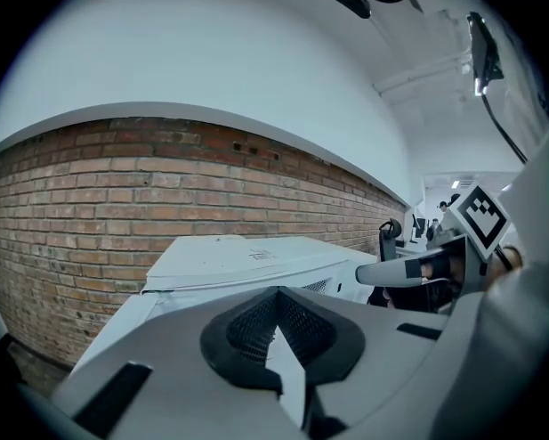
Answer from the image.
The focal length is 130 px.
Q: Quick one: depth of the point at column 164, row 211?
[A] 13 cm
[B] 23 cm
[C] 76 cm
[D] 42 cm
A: [D] 42 cm
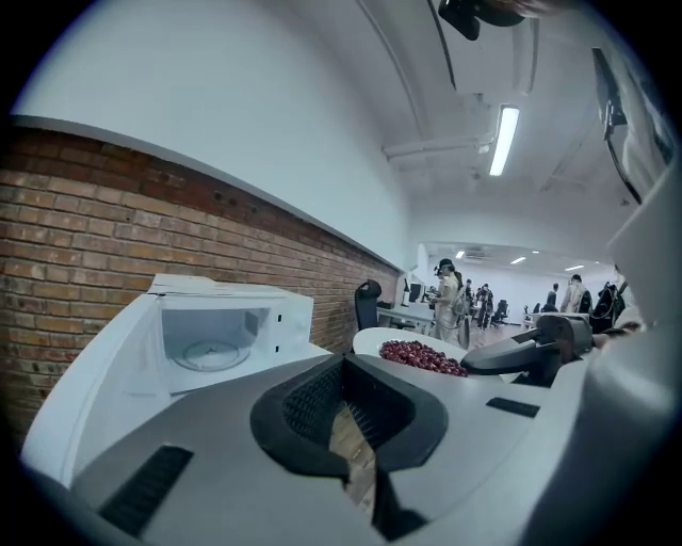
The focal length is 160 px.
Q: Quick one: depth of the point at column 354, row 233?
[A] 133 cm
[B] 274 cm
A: [A] 133 cm
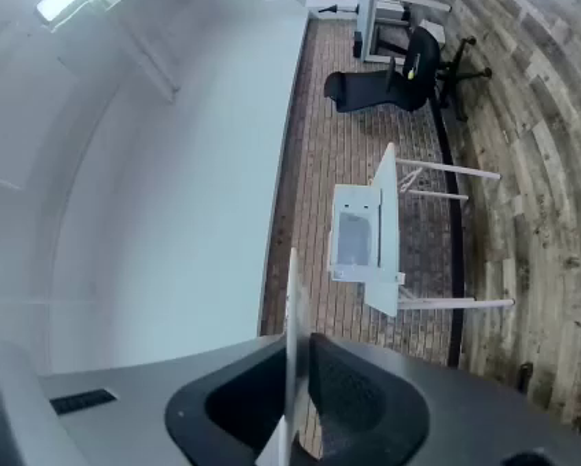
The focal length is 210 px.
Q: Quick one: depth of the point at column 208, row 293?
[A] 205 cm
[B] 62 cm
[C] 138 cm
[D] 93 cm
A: [C] 138 cm
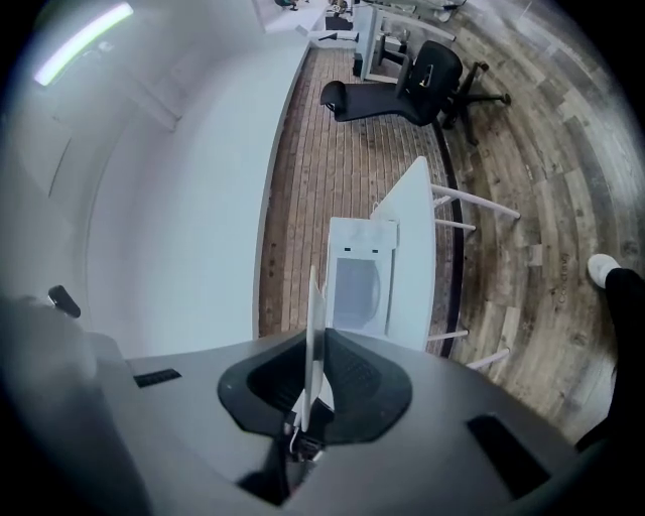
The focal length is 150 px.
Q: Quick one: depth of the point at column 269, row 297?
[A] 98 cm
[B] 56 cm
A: [A] 98 cm
